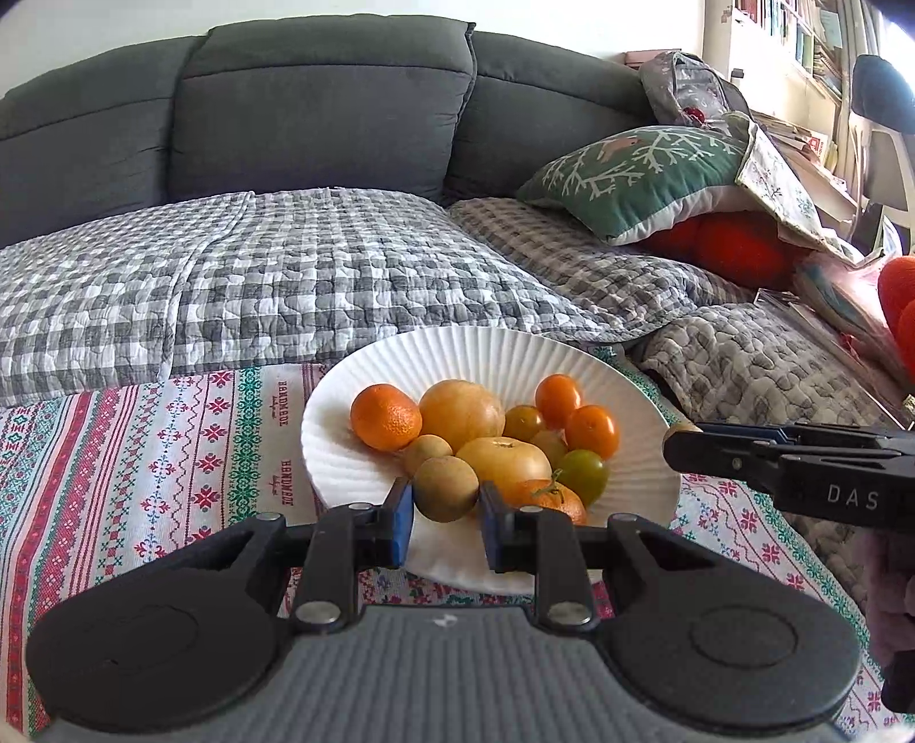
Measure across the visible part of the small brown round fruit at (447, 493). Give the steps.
True size ≈ 2.5 cm
Edges: (442, 457), (451, 522)
Size in pixels = √((451 - 442)² + (522 - 457)²) = 66 px
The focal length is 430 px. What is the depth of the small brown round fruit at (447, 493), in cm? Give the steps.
Depth = focal length × true size / size in pixels = 430 × 2.5 / 66 = 16.3 cm
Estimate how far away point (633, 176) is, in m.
0.436
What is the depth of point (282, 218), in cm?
53.7
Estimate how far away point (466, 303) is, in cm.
35.0
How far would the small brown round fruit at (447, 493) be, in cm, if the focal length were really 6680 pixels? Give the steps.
Depth = focal length × true size / size in pixels = 6680 × 2.5 / 66 = 253.0 cm
